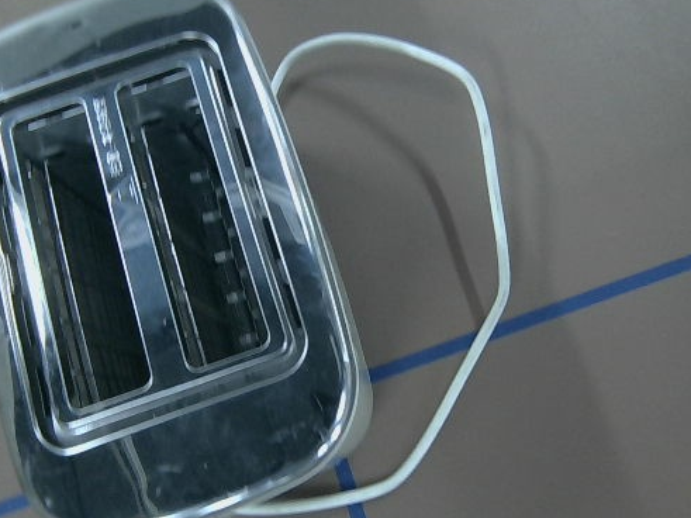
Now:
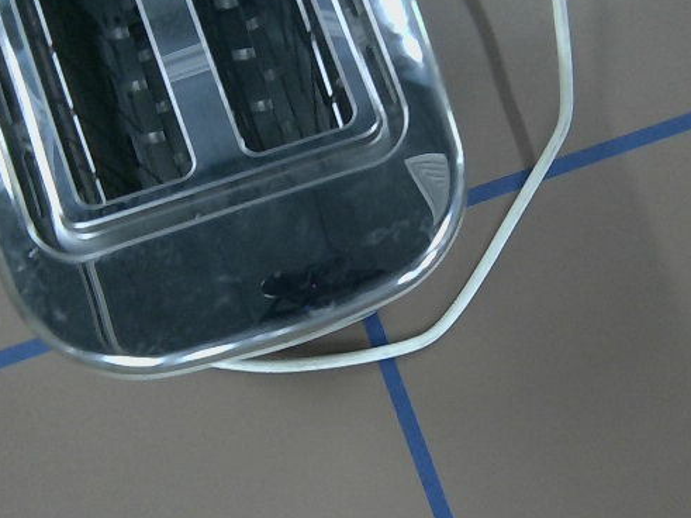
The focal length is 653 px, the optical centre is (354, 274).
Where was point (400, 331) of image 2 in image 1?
[367, 476]
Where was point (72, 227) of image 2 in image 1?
[64, 426]
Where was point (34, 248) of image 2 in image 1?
[36, 443]
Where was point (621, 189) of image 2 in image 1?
[564, 347]
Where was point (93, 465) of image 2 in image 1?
out of view
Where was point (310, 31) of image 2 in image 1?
[245, 271]
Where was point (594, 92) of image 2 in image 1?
[538, 262]
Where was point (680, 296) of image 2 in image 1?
[622, 445]
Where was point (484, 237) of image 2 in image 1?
[442, 391]
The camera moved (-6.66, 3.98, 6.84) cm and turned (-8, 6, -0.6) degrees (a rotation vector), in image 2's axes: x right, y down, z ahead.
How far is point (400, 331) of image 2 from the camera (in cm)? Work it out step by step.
Same point in image 1: (367, 476)
Lens distortion: small
With the camera's turn undone = (367, 476) rotated by (8, -6, 0.6) degrees = (297, 380)
Shift in x = 297 - 400 = -103 px
Pixels from centre = 297 - 354 = -57 px
Depth = (focal length * move right - pixels from centre * move ahead) / shift = (653 * (-6.66) - (-57) * 6.84) / (-103) = (-4348.98 - (-389.88)) / (-103) = -3959.1 / (-103) = 38.4 cm
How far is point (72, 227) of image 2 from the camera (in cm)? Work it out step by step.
Same point in image 1: (64, 426)
Lens distortion: small
With the camera's turn undone = (64, 426) rotated by (8, -6, 0.6) degrees = (-16, 334)
Shift in y = 334 - 227 = 107 px
Pixels from centre = 334 - 274 = 60 px
Depth = (focal length * move down - pixels from centre * move ahead) / shift = (653 * 3.98 - 60 * 6.84) / 107 = (2598.94 - 410.4) / 107 = 2188.54 / 107 = 20.5 cm
